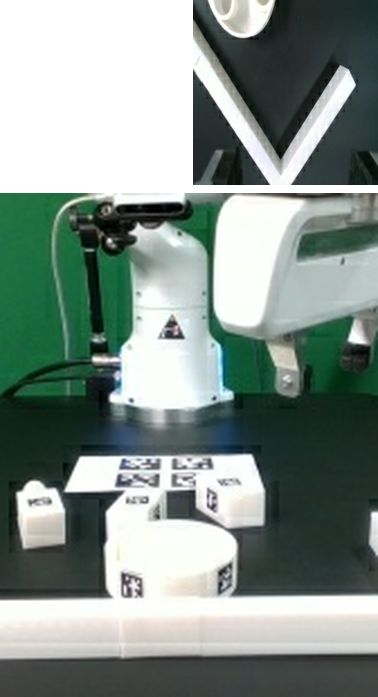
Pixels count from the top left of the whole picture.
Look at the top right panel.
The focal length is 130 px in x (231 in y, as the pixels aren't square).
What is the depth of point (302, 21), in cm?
22.4
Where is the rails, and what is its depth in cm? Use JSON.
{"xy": [262, 145], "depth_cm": 21.7}
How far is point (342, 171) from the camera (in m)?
0.27
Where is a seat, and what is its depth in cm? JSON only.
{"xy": [244, 15], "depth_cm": 20.8}
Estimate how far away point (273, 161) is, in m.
0.23
